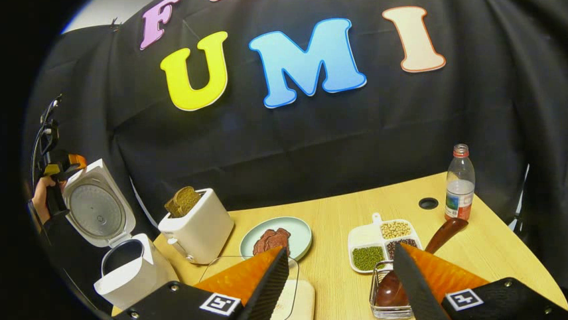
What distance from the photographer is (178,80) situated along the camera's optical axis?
0.69m

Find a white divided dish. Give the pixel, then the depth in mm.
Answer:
[383, 239], 386 mm

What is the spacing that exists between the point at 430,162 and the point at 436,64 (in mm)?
401

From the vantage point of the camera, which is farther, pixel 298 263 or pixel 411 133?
pixel 411 133

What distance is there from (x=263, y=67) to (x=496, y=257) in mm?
840

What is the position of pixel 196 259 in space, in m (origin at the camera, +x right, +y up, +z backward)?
(-0.249, -0.287, -0.475)

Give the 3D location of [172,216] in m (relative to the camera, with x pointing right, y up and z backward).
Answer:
(-0.315, -0.166, -0.506)

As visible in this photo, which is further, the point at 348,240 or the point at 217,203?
the point at 217,203

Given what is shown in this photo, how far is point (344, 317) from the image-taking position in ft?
0.83

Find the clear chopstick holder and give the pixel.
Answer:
(386,311)

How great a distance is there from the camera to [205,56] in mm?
653

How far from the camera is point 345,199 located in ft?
2.04

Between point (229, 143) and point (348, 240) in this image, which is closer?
point (348, 240)

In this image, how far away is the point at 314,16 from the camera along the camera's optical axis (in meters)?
0.55

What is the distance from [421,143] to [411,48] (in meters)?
0.38

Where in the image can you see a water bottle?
(458, 182)

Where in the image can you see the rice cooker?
[127, 273]

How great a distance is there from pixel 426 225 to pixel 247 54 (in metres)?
0.77

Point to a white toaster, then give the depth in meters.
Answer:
(197, 225), 0.481 meters

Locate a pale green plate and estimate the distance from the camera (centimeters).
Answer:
[300, 235], 51.1 centimeters

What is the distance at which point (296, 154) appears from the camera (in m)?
0.71

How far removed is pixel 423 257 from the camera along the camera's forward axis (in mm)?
98

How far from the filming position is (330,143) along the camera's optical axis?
26.77 inches
